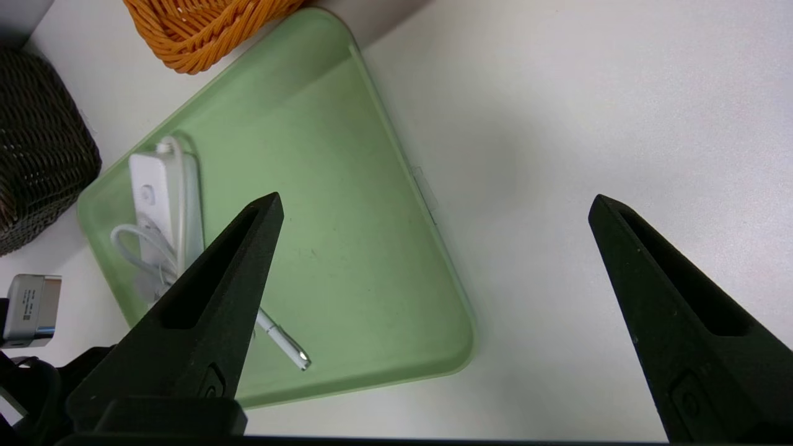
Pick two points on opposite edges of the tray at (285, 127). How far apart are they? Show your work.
Physical size ≈ 27.5 cm
Edges: (228, 67), (368, 386)
Size in pixels = √((368 - 228)² + (386 - 67)²) = 348 px
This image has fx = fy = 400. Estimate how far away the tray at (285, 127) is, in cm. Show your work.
Distance from the camera = focal length · physical size / size in pixels = 400 · 27.5 / 348 = 31.6 cm
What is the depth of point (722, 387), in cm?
6.3
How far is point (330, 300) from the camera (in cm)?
32.4
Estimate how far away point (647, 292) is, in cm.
8.5
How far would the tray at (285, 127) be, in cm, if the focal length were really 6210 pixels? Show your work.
Distance from the camera = focal length · physical size / size in pixels = 6210 · 27.5 / 348 = 490.7 cm
